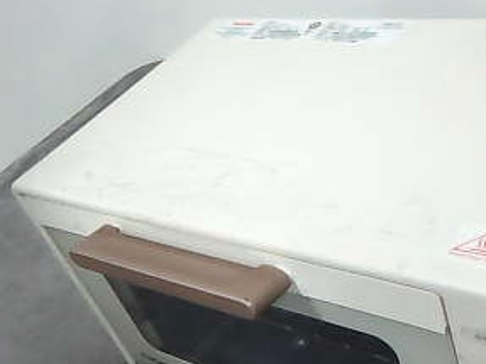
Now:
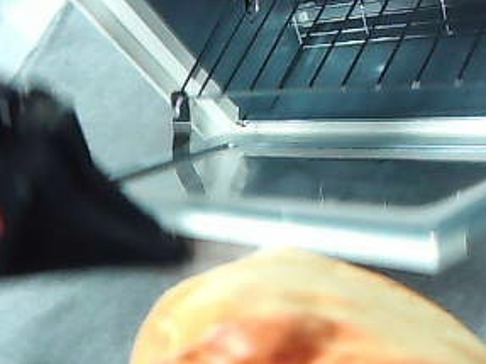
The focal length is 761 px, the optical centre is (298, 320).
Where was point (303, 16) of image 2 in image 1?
hidden
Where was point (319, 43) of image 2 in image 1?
hidden
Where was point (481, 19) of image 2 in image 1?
hidden
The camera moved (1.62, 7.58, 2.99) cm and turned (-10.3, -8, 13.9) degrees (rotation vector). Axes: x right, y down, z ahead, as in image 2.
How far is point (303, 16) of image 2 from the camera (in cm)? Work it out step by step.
Match in image 1: hidden, so can't triangulate
Estimated depth ≈ 54.6 cm
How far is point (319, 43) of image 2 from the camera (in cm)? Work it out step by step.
Match in image 1: hidden, so can't triangulate
Estimated depth ≈ 54.8 cm
